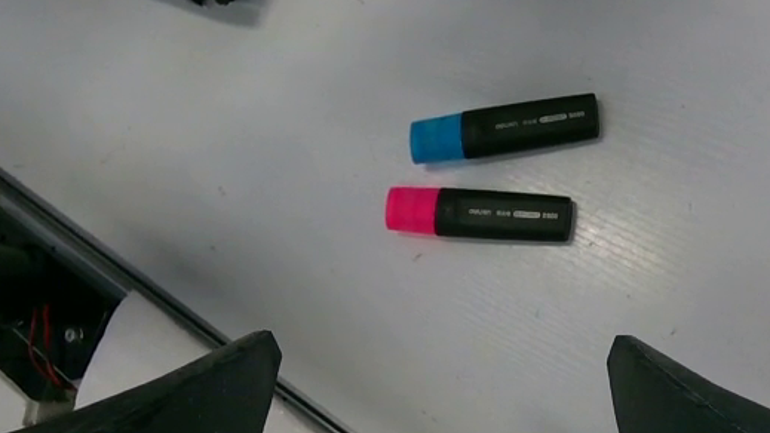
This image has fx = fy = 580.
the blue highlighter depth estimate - 31.0 centimetres.
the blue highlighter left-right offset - Right 2.6 centimetres.
